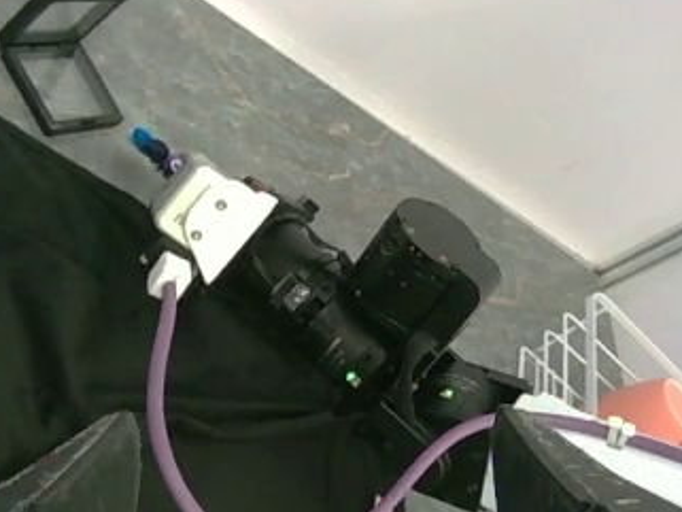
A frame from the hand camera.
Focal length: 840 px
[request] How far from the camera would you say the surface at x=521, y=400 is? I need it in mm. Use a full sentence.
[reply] The estimated depth of the surface at x=521, y=400 from the camera is 470 millimetres.
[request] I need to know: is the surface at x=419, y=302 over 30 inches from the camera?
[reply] No
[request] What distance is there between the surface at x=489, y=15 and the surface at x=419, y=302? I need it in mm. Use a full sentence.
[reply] The straight-line distance between the surface at x=489, y=15 and the surface at x=419, y=302 is 498 millimetres.
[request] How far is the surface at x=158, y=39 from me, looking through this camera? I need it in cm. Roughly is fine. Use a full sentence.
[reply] Relative to the camera, the surface at x=158, y=39 sits at a depth of 73 centimetres.
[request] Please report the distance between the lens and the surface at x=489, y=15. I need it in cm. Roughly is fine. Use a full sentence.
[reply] The surface at x=489, y=15 appears at a camera distance of 86 centimetres.
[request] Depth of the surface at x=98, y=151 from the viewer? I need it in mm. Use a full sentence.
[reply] Seen from the camera, the surface at x=98, y=151 lies at a depth of 619 millimetres.
